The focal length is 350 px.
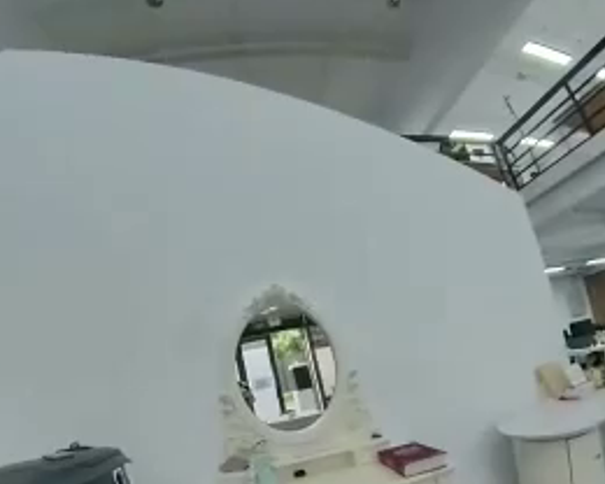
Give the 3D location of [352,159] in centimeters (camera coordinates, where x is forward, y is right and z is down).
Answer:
(212.0, 28.8, -48.6)

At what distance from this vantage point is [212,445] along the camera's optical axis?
1.279 m

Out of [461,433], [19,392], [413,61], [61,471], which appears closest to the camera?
[61,471]

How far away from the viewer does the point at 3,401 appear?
115.0 cm

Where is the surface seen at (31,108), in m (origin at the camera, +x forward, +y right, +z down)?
(1.838, -1.559, -0.888)

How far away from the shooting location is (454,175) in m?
2.262

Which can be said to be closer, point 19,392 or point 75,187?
point 19,392

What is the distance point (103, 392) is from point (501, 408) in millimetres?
2007

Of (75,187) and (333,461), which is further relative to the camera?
(75,187)

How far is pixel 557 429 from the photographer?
116.1cm

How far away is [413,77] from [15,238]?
6152mm

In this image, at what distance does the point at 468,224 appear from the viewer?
2.102 m

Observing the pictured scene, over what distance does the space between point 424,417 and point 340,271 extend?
33.24 inches

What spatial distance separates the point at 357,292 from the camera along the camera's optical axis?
1737mm

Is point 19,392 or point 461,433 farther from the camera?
point 461,433

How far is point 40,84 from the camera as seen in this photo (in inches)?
75.96

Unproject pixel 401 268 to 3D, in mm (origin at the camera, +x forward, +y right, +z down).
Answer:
(1852, 524, 129)

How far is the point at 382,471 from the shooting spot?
113.7 cm

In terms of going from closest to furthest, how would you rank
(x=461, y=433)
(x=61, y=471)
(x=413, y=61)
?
(x=61, y=471) < (x=461, y=433) < (x=413, y=61)

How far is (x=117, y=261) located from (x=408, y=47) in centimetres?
588.6

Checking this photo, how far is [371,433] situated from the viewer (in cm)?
141.7

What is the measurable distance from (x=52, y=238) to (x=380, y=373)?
171.5 cm

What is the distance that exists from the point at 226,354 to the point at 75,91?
182.3 centimetres
